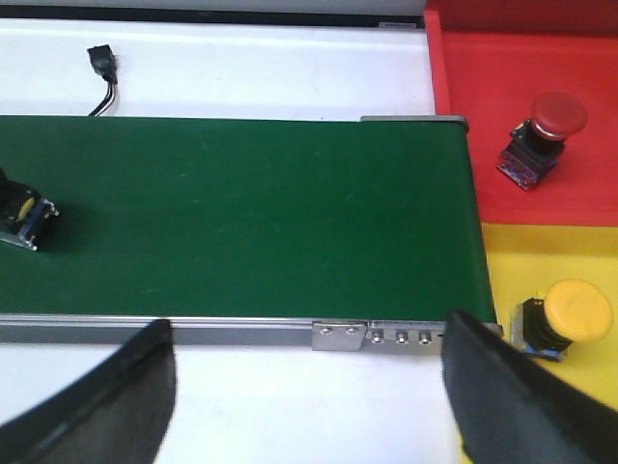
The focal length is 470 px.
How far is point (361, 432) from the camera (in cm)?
31.8
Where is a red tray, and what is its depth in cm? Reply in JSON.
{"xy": [500, 53], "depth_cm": 47.1}
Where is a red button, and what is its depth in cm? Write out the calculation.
Position in the image: (558, 113)
Opposite edges: (532, 115), (586, 115)
Apparent span = 586 - 532 = 54 px
Real span: about 3.7 cm
Distance = focal length * real span / apparent span = 470 * 3.7 / 54 = 32.2 cm
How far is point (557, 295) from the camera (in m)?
0.280
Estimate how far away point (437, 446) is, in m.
0.315
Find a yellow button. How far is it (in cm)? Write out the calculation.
Position in the image: (577, 311)
Opposite edges: (578, 279), (578, 340)
Apparent span = 340 - 279 = 61 px
Real span: about 3.5 cm
Distance = focal length * real span / apparent span = 470 * 3.5 / 61 = 27.0 cm
